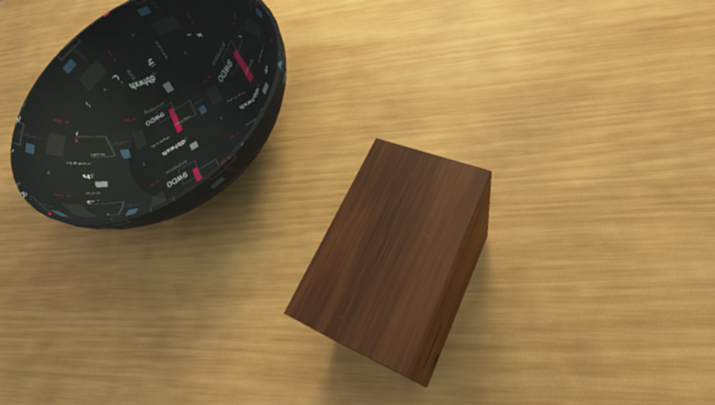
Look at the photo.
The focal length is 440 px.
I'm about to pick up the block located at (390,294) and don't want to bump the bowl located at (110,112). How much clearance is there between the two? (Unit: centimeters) 8.0
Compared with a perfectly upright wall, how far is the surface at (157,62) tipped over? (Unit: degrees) 45
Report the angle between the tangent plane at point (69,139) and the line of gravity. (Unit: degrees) 37
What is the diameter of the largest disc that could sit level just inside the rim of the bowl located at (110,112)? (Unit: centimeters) 20.0
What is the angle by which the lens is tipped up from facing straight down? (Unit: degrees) 29
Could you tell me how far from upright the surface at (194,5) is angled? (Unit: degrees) 22
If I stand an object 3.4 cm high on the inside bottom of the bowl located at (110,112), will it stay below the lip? Yes
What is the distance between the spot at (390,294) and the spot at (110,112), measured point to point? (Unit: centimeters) 30.8
